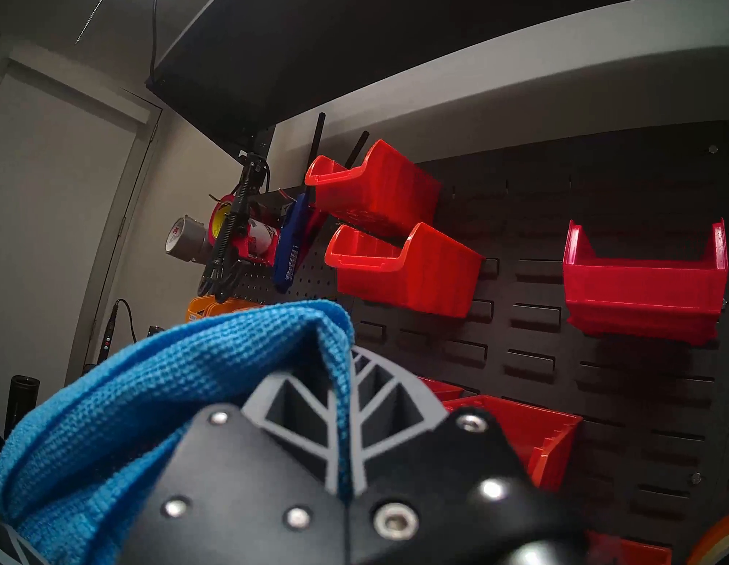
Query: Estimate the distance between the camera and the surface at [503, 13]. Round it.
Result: 42 cm
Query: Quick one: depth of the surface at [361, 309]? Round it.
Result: 53 cm
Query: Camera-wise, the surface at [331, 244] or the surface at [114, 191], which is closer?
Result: the surface at [331, 244]
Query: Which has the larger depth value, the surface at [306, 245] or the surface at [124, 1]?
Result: the surface at [124, 1]
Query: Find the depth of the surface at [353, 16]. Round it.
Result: 46 cm
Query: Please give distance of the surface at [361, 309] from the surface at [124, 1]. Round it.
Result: 262 cm
